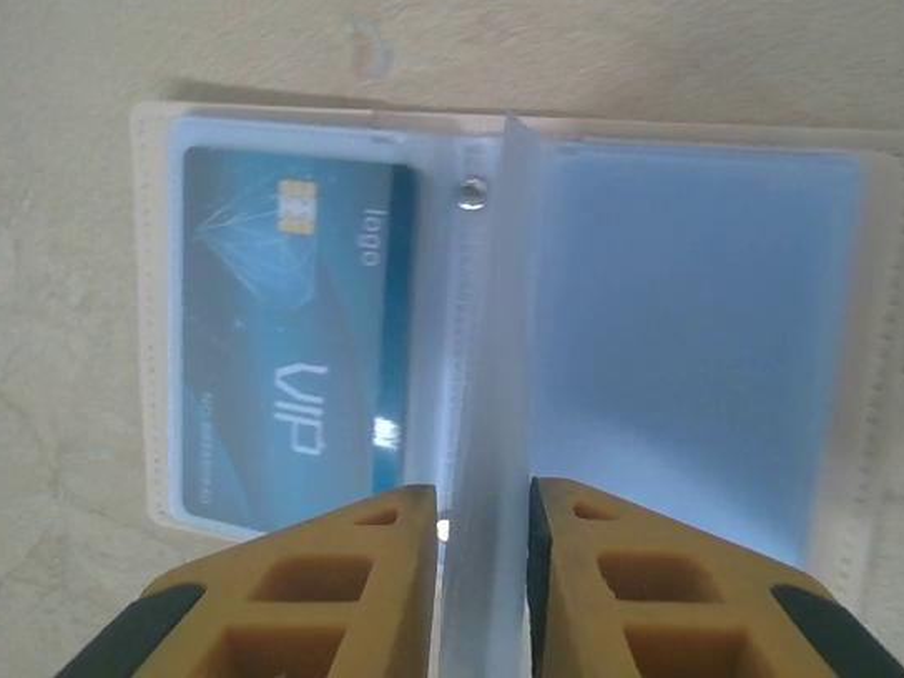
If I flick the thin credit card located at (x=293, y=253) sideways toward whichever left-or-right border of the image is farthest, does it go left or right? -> right
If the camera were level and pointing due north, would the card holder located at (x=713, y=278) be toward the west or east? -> east
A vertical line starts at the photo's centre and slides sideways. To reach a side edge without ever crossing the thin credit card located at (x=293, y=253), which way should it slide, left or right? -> right
